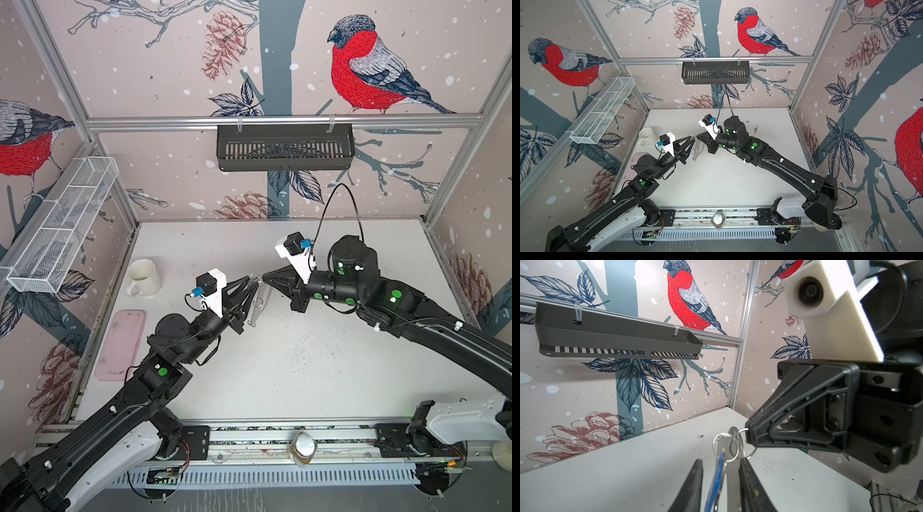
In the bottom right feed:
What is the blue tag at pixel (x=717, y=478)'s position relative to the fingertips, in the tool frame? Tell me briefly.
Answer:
0.001 m left, 0.006 m down and 0.004 m back in the gripper frame.
